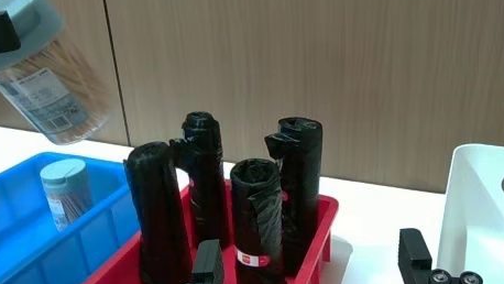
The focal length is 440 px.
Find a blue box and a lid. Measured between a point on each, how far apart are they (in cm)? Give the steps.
Blue box: pixel (6, 218), depth ~ 53.2 cm
Lid: pixel (64, 172), depth ~ 50.7 cm
Difference in the image plane ~ 10.6 cm
Depth difference = 53.2 - 50.7 = 2.5 cm
Straight-line distance = sqrt(difference in the image plane**2 + depth difference**2) = sqrt(10.6**2 + 2.5**2) = 10.9 cm
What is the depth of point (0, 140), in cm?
79.6
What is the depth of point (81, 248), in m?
0.446
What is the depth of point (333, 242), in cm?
52.3
